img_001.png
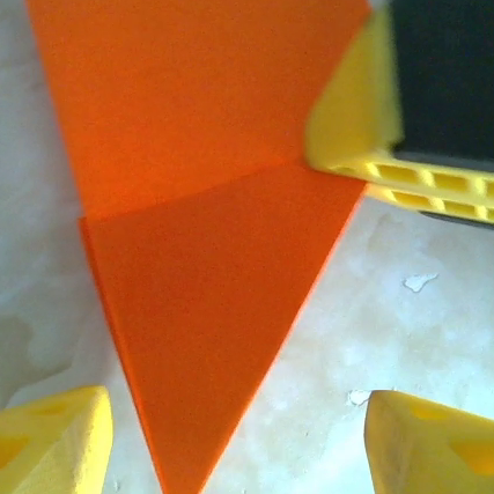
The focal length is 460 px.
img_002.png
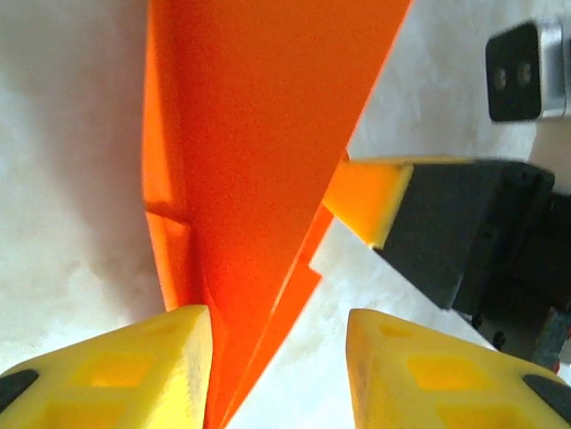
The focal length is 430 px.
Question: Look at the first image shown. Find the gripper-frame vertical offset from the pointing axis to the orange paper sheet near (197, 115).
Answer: Up: 1.8 in.

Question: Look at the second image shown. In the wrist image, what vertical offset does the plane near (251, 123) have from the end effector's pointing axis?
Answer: Up: 1.1 in.

